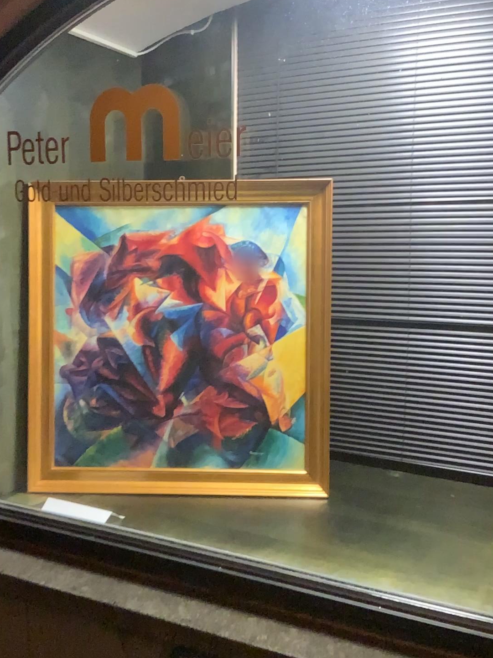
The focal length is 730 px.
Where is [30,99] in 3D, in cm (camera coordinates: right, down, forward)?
(-63, -68, 212)

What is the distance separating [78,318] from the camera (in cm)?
216

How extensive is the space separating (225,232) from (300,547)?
78 cm

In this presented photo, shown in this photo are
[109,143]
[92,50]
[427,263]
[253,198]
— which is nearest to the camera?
[427,263]

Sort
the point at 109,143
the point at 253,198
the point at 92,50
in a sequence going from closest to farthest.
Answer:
the point at 253,198 < the point at 109,143 < the point at 92,50

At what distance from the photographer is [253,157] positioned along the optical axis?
2.27 meters

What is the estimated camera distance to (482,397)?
137 centimetres

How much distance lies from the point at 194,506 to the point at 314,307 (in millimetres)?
707

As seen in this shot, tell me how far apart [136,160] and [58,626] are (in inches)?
50.7

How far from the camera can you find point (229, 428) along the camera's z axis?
2153 mm

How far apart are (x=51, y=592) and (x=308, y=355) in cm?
83

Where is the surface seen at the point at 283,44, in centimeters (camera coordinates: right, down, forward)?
(12, -89, 227)

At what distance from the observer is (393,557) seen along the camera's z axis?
1.73 meters

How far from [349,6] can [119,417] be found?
1359 millimetres

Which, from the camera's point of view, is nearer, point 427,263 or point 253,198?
point 427,263

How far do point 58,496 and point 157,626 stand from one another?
587mm

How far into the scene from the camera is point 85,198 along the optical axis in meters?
1.99

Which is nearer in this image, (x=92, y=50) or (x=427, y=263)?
(x=427, y=263)

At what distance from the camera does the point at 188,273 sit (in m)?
2.15

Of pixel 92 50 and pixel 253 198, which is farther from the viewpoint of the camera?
pixel 92 50

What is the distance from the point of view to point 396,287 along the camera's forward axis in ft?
4.64

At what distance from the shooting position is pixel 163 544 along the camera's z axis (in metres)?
1.74

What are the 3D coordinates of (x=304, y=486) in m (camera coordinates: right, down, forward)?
(0.15, 0.41, 1.91)
